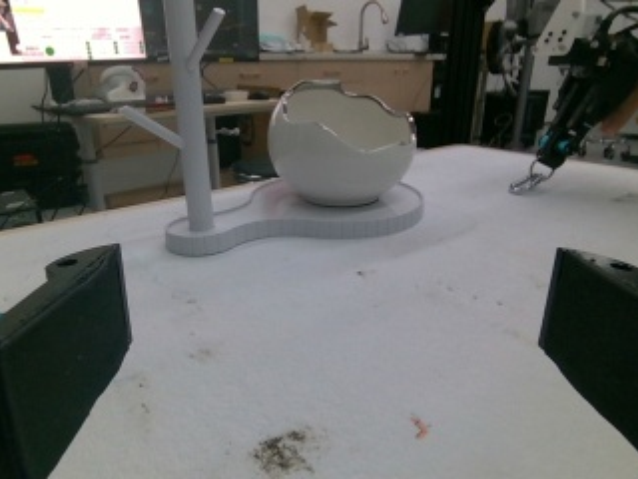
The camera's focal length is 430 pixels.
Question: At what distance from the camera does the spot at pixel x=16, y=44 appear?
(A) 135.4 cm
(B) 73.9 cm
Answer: A

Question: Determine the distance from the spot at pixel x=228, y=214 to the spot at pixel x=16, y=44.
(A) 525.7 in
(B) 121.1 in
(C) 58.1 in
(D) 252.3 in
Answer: C

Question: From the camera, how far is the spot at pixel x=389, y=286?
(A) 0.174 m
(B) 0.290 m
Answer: B

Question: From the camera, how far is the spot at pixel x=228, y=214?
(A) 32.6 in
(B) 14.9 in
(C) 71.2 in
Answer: B

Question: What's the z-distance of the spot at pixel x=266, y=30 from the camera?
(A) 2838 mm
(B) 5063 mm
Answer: A

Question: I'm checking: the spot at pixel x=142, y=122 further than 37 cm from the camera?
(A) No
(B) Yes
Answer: A

